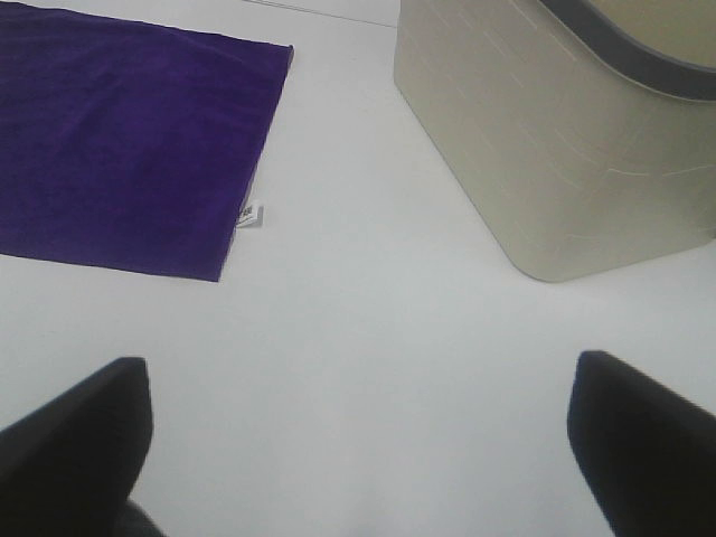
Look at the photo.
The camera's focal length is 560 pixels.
A hand reaching in from which edge of the photo is less likely to knock the deep purple velvety towel at (135, 123), left or right? Right
Answer true or false: in the wrist camera view, the gripper is to the right of the small white tag at (252, 215). True
Does the deep purple velvety towel at (135, 123) come after or before the image centre in a right-to-left scan? After
